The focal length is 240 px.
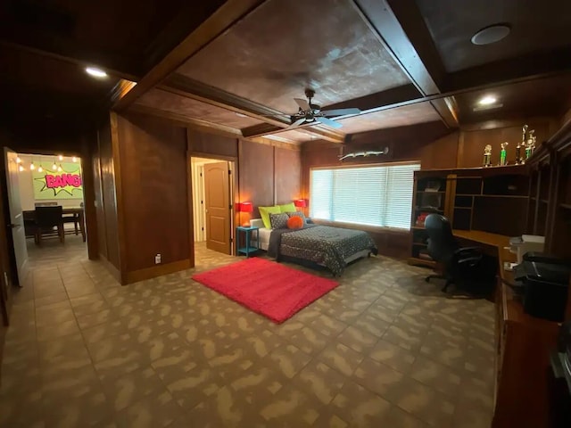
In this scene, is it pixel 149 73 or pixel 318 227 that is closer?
pixel 149 73

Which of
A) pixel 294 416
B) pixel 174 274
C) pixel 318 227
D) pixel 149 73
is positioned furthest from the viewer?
pixel 318 227

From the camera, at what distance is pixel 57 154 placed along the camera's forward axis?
4.39 meters

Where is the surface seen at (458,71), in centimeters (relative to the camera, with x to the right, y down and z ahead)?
(182, -150, 255)

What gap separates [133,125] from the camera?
3.59 m

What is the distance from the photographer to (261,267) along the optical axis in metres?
4.35

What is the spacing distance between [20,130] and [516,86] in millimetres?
7015

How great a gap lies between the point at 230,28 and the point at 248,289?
294cm

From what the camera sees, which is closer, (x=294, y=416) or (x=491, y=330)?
(x=294, y=416)

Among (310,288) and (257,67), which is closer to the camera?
(257,67)

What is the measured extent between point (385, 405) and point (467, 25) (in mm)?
2826

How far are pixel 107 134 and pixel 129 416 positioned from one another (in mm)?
3619

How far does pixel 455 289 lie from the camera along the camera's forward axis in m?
3.51

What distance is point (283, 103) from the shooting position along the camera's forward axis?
11.4ft

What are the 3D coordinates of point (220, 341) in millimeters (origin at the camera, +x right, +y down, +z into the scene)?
(-621, 1221, 2330)

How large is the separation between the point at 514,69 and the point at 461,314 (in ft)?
8.60

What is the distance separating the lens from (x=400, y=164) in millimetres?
5016

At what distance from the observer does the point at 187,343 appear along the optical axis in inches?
90.0

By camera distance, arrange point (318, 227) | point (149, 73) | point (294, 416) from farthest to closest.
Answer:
point (318, 227) > point (149, 73) > point (294, 416)

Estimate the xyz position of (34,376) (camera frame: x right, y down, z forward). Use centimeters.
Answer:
(-194, 126, 188)

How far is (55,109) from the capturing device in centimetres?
379

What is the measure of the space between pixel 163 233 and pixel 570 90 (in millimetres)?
5700

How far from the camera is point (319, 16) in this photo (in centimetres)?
172
